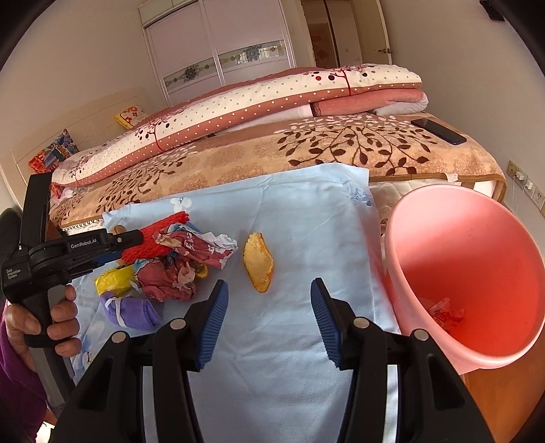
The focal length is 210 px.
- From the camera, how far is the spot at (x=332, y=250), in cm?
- around 21.3 cm
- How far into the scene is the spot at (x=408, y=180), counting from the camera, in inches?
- around 13.0 in
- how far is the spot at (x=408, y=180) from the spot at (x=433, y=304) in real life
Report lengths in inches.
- around 9.2 in
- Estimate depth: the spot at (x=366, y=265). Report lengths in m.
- around 0.177 m
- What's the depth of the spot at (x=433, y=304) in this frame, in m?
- around 0.268 m
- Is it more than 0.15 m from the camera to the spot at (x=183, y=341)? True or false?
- false
